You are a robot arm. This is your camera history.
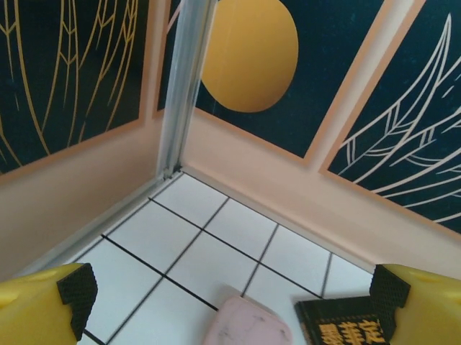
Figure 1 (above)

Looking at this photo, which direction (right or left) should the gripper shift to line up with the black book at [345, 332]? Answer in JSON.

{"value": "right"}

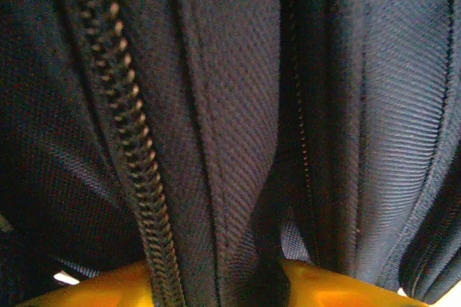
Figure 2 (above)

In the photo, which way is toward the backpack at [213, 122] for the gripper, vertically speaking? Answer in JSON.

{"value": "up"}

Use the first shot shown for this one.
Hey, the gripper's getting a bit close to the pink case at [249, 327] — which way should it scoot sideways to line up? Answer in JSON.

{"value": "right"}

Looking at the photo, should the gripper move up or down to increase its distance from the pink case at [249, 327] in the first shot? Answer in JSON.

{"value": "up"}

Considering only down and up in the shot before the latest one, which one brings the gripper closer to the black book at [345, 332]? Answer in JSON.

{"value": "down"}

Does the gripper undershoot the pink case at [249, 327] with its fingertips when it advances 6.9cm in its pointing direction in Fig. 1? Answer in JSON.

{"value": true}

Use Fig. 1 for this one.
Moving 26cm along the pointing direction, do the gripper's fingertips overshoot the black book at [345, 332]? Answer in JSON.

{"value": true}

